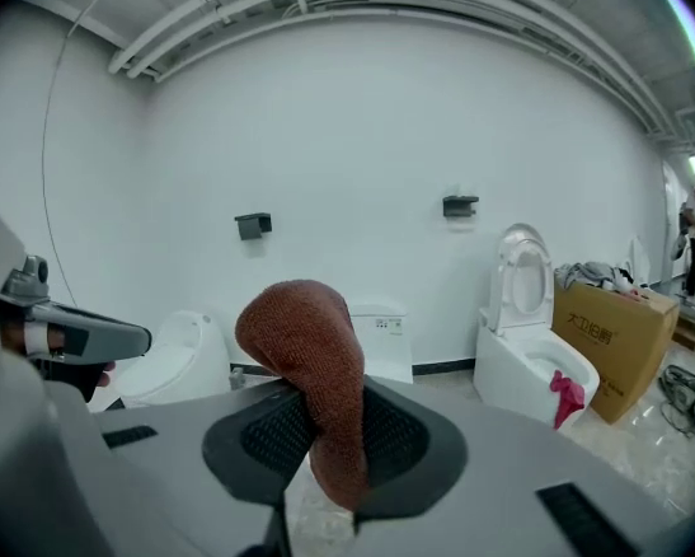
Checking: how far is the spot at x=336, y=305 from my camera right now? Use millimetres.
approx. 94 mm
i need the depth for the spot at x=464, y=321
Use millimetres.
approx. 1072 mm
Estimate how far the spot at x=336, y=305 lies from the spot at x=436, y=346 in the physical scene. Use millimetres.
approx. 1248 mm
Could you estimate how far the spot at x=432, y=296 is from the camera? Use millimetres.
approx. 1059 mm
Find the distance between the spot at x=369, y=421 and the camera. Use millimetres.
approx. 80 mm
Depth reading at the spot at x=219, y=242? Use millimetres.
approx. 1064 mm
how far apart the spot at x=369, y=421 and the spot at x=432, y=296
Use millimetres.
approx. 1094 mm
